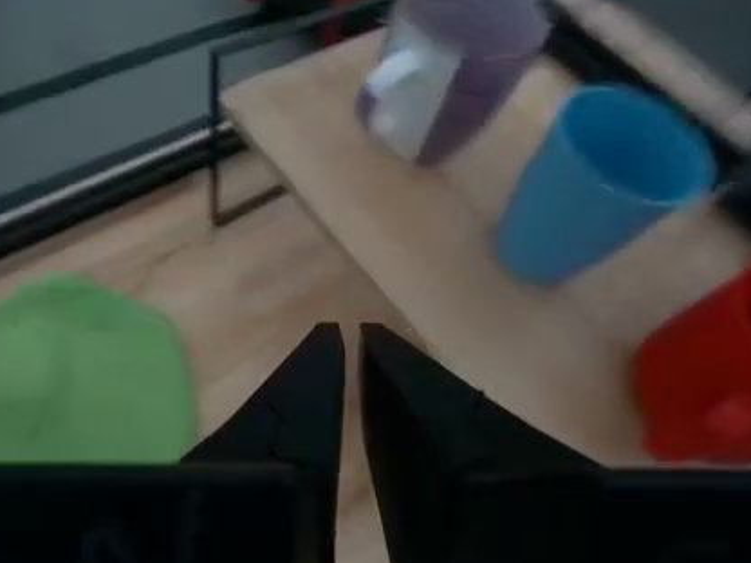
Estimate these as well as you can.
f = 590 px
> Someone sees this photo directly on a screen. Which half, left or right, should they look at to find the blue cup?
Right.
> Should someone behind the camera, looking the same way, grab the blue cup with their left or right hand if they want to reach across their body?
Left.
